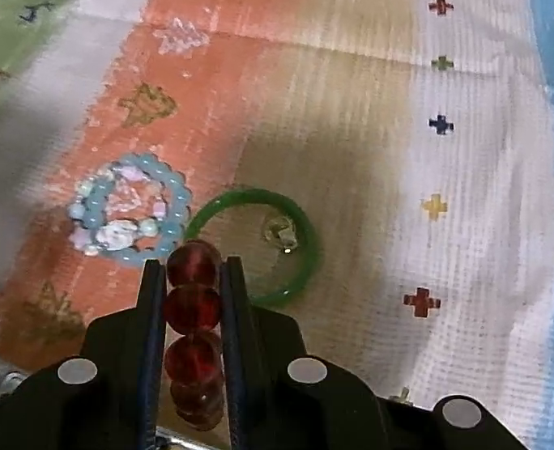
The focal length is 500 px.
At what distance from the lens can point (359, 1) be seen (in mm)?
362

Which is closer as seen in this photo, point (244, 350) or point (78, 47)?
point (244, 350)

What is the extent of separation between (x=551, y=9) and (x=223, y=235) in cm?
33.6

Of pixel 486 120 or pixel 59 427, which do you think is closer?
pixel 59 427

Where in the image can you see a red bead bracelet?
(195, 305)

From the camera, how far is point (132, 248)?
10.80 inches

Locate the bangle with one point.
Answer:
(254,232)

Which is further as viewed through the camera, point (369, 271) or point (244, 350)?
point (369, 271)

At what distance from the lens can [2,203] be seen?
0.286 meters

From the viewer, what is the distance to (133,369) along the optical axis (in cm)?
8.1

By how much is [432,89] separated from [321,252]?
5.53 inches

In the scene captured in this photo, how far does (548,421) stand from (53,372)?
0.248m

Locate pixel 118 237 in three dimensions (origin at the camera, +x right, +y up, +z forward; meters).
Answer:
(-0.090, -0.008, 0.276)

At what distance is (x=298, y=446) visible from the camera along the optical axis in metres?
0.073

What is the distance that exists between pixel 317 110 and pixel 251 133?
0.046 m

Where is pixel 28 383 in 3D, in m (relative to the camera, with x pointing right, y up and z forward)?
(-0.040, -0.028, 0.073)

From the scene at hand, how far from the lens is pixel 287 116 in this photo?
31.4cm

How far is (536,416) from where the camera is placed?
0.734 ft

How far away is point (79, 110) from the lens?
32.0 cm
